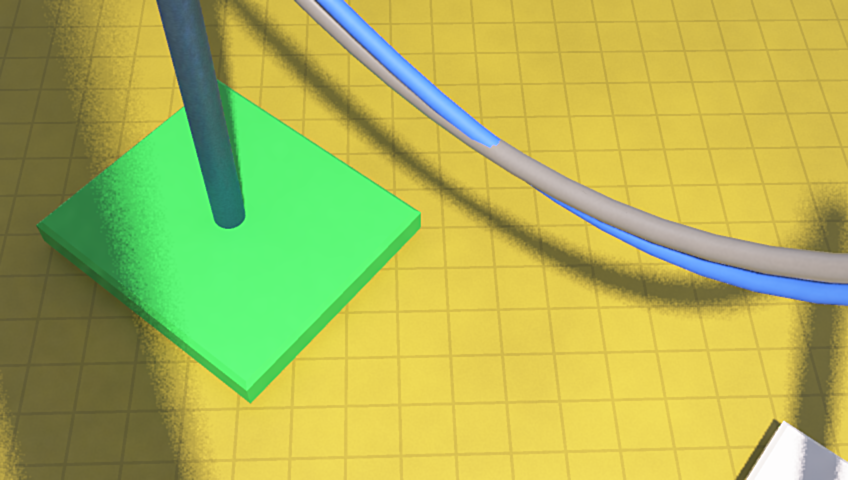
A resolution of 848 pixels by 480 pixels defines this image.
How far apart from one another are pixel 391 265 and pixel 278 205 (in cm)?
5.1

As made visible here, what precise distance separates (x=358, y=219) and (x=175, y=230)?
0.071 meters

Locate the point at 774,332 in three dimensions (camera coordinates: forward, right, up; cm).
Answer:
(38.9, 13.6, -3.6)

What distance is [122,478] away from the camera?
0.351 m

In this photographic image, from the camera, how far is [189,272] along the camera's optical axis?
0.381 m

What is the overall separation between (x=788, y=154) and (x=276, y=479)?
258 millimetres

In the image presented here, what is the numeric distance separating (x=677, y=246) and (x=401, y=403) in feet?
0.559

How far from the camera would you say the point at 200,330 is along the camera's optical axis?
1.205 ft

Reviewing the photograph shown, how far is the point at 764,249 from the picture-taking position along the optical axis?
0.688ft

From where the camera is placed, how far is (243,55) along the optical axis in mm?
465

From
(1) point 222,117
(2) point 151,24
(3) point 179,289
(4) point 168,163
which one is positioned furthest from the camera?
(2) point 151,24

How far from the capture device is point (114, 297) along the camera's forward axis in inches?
15.42

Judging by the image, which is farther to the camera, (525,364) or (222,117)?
(525,364)

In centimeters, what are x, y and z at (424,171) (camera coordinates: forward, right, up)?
(43.0, 0.0, 2.9)

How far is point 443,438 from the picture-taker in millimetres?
362

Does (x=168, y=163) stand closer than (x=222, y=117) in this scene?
No

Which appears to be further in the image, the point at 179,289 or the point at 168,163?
the point at 168,163

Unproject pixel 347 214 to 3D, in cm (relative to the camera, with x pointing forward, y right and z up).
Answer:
(39.8, -3.0, 1.0)

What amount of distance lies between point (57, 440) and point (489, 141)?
0.208 meters

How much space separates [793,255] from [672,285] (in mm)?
198

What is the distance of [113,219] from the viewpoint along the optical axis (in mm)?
394

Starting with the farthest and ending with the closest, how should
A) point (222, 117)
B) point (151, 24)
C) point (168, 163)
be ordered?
point (151, 24)
point (168, 163)
point (222, 117)

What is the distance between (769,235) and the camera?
415 millimetres
